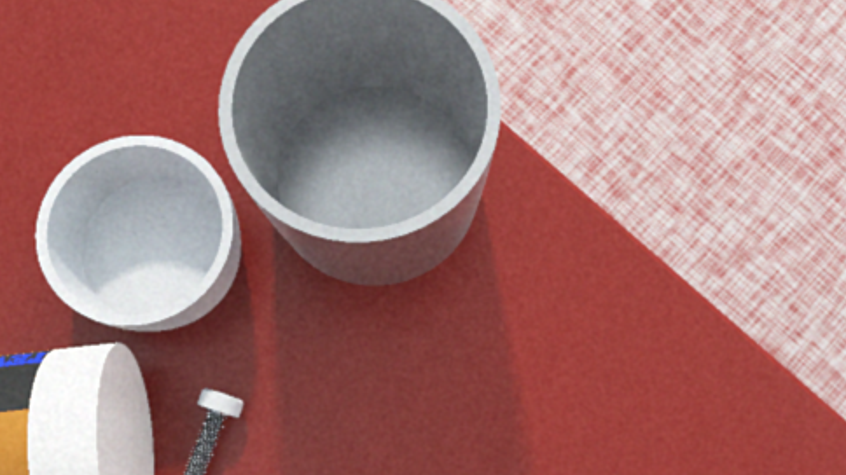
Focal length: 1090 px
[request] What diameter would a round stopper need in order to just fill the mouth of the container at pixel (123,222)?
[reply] about 4 cm
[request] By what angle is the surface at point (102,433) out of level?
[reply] about 88°
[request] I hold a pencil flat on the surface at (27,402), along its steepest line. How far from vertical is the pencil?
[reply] about 66°
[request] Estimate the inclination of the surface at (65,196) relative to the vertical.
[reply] about 4°
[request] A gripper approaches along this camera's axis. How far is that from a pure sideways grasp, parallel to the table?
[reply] about 77°
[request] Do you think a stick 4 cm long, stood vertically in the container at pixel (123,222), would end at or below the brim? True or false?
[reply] false
